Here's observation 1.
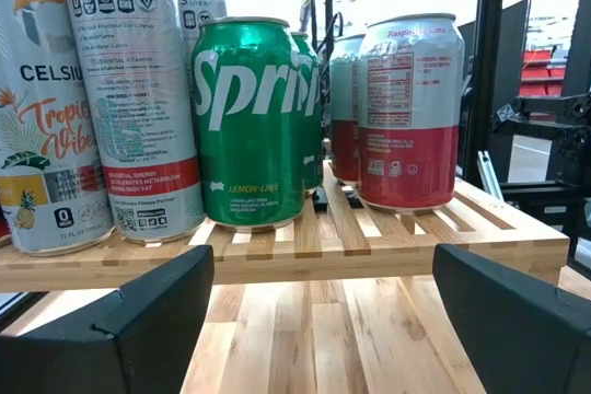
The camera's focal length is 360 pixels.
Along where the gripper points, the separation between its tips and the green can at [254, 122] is 4.1 inches.
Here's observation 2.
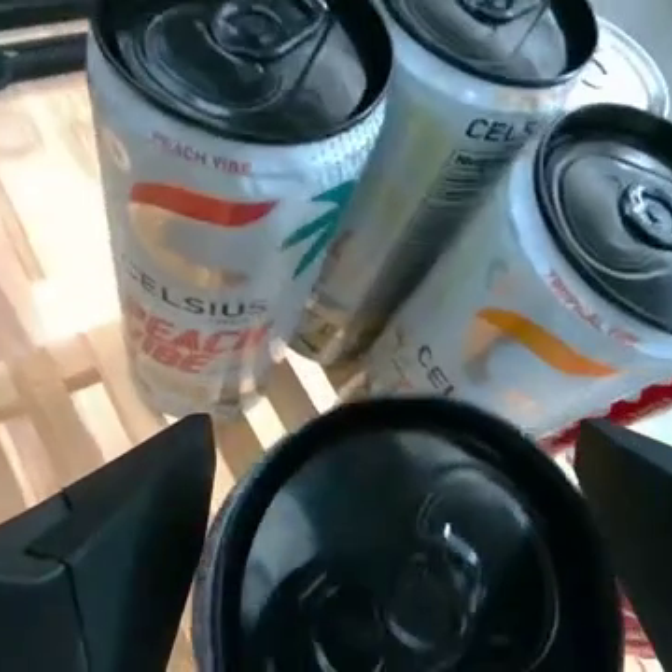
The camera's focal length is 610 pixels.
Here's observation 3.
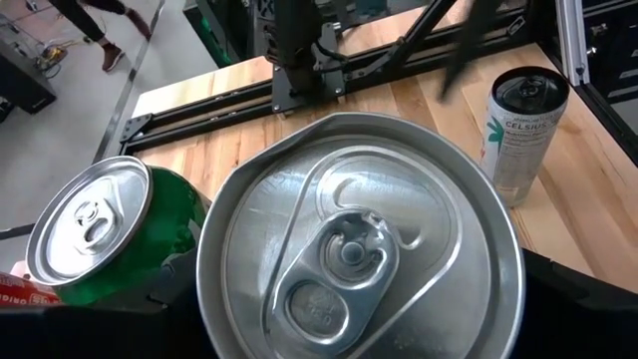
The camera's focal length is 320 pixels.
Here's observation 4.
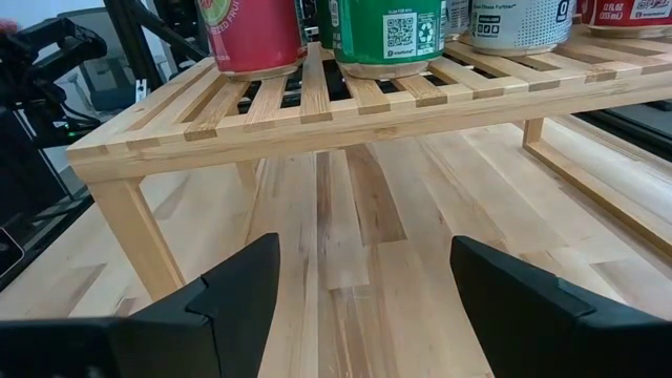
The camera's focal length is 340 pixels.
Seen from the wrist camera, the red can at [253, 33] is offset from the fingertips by 2.6 inches left.
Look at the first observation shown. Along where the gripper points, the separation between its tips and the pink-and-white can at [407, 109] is 4.9 inches.
